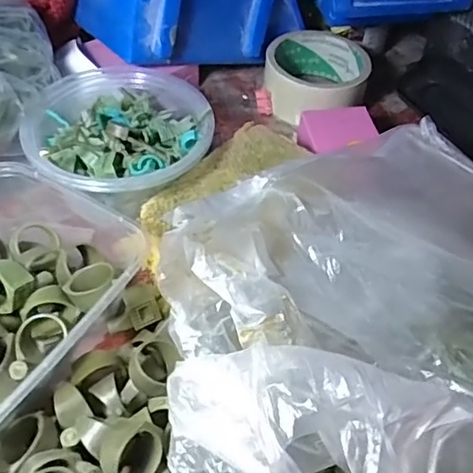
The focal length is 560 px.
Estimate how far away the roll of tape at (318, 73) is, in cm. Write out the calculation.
Endpoints: (263, 73), (371, 73)
Real size ≈ 9.1 cm
Size in the image = 371 - 263 = 108 px
Depth = focal length × real size / size in the image = 560 × 9.1 / 108 = 47.2 cm
